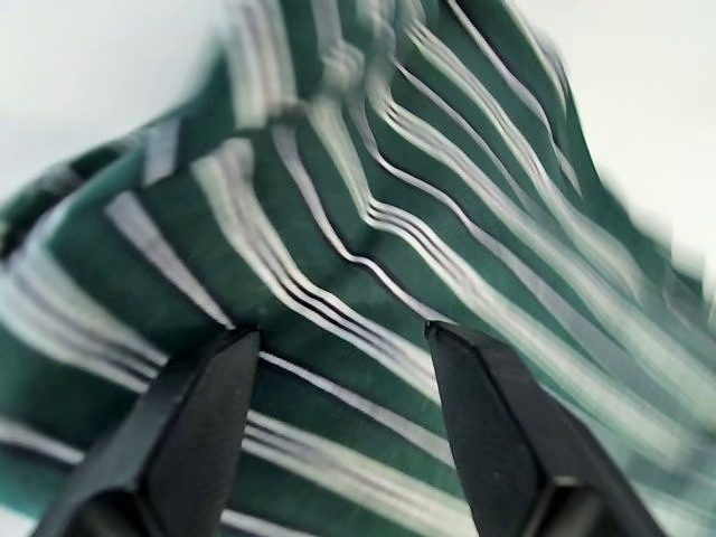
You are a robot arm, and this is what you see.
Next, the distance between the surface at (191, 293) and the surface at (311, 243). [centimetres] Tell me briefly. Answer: Approximately 3.7 cm.
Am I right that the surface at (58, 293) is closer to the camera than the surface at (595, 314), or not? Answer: Yes.
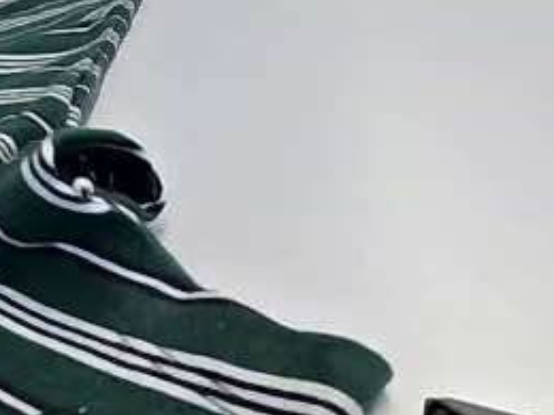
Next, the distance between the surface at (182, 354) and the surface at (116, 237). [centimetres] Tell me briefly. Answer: Approximately 3.5 cm.
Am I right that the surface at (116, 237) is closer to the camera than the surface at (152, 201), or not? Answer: Yes.
